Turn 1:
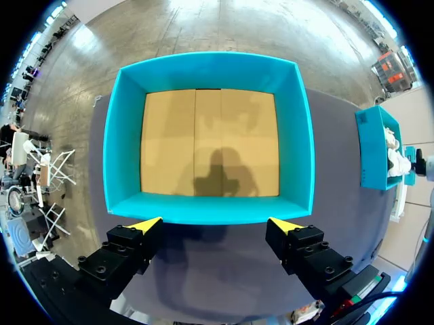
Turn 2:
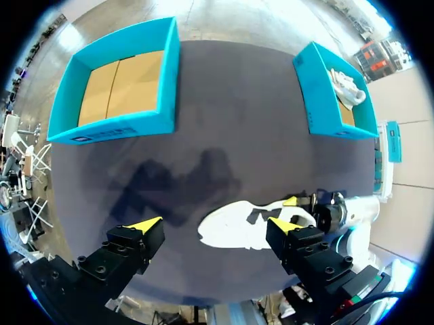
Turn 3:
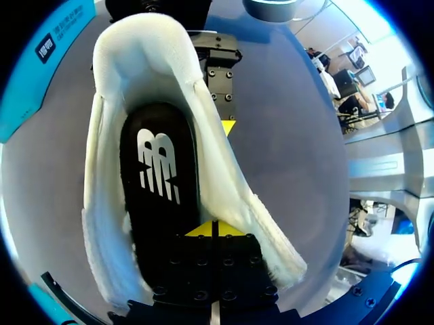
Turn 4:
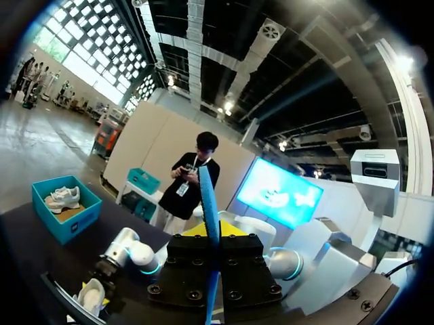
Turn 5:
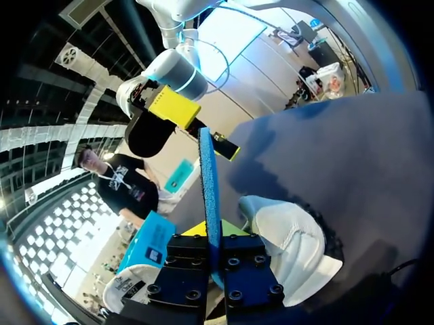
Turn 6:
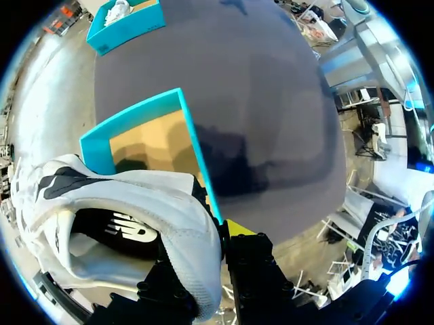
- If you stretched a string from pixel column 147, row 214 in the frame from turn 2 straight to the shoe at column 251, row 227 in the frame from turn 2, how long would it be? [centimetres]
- 26.6 cm
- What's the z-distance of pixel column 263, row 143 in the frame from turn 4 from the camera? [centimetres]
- 701.1 cm
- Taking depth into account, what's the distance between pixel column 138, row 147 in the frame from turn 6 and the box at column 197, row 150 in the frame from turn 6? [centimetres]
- 23.1 cm
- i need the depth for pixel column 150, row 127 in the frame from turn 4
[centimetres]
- 226.4 cm
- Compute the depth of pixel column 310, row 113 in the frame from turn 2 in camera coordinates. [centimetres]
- 35.9 cm
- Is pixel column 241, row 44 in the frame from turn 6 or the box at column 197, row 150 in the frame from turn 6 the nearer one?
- the box at column 197, row 150 in the frame from turn 6
